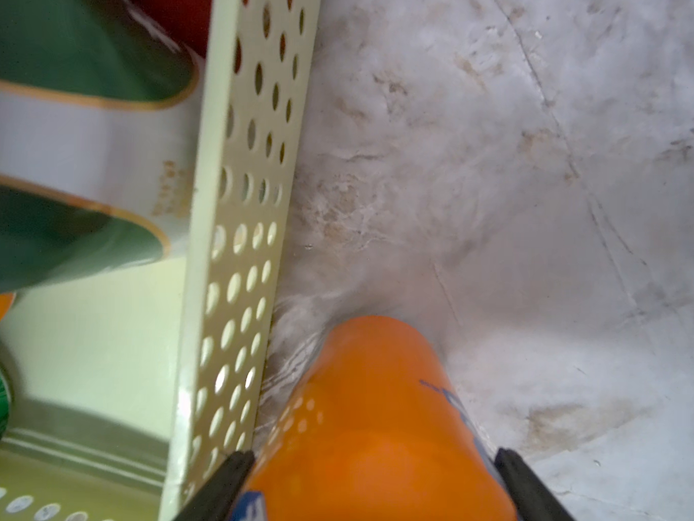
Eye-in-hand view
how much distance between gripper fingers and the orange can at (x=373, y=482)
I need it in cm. 3.5
